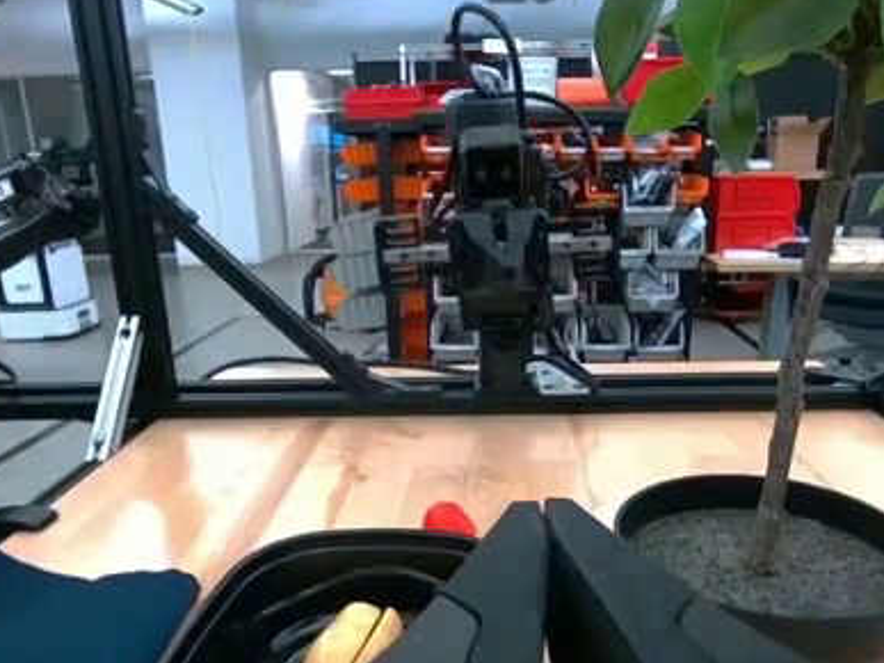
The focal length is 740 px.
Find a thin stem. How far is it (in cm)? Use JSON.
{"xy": [761, 556], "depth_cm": 30.5}
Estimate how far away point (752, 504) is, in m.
0.356
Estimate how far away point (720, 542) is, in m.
0.330
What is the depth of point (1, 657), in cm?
38.0
